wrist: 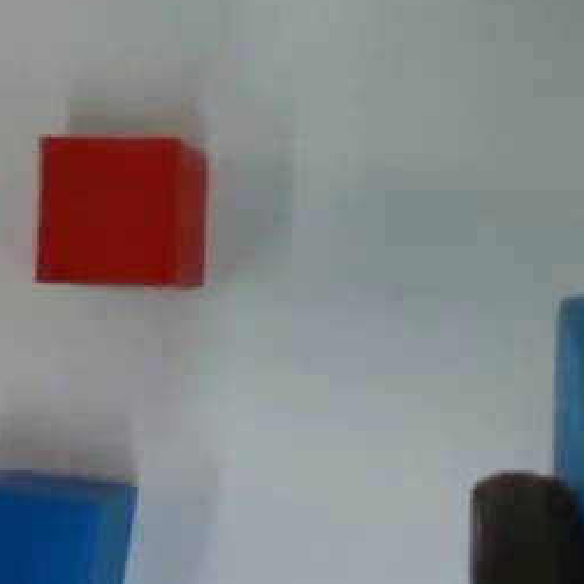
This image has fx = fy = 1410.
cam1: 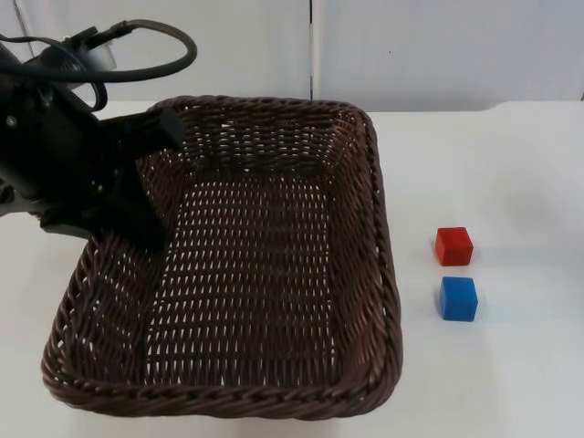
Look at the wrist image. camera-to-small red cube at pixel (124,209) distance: 294 millimetres
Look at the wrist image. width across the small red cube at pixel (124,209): 36 millimetres
